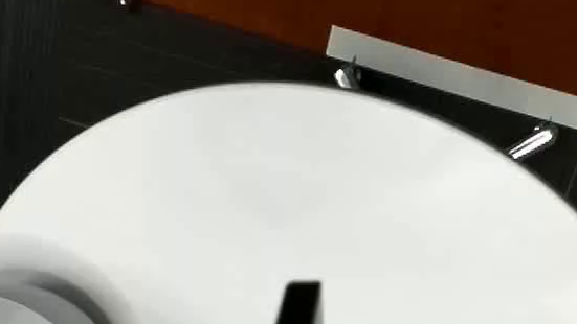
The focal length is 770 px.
**distance from camera to the table at 493,315?**
0.53 meters

**Is it more than 0.8 meters from the camera to the spot at 225,25? Answer yes or no.**
Yes

**What's the distance from my viewpoint to the spot at 199,17?**
1.41 meters

**Guess how far the pale strip at 462,78 is from the lens.**
1.28 meters

**Please report the distance between the lens and the spot at 329,159.**
0.54 meters

**From this vantage point, how far off is the spot at 553,61?**
1.25 meters

**distance from the pale strip at 462,78 to the spot at 225,25?**
0.43 meters

**Work out how far the spot at 237,72 is from the camera's viewpoint.**
1.41 meters

